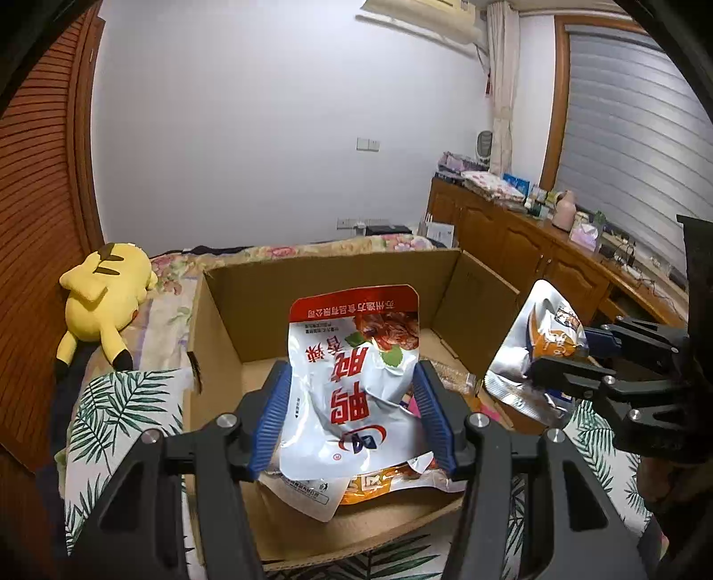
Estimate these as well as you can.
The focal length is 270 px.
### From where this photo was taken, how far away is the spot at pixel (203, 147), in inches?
around 52.9 inches

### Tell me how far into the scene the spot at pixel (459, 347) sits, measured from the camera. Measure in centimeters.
around 33.9 centimeters

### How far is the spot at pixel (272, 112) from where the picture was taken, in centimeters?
around 138.5 centimeters

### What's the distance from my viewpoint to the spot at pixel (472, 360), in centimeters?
around 31.9 centimeters

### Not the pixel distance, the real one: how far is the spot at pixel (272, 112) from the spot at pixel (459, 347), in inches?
around 68.3 inches

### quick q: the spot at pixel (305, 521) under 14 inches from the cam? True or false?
true

